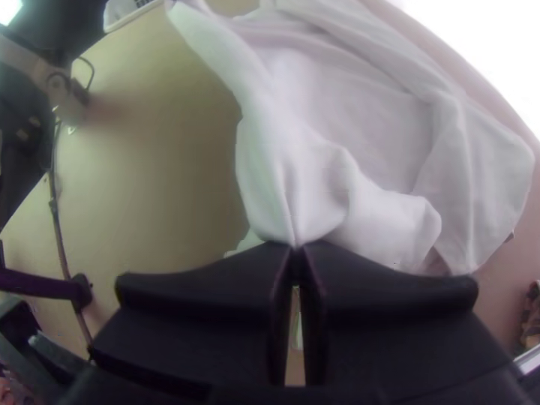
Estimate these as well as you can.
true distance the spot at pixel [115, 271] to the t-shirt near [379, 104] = 419 millimetres
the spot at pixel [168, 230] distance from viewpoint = 296 millimetres
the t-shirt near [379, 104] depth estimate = 306 millimetres
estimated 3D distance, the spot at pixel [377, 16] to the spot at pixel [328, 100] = 255 millimetres
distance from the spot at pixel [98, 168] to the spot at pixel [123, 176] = 65 millimetres
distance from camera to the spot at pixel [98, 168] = 343 millimetres
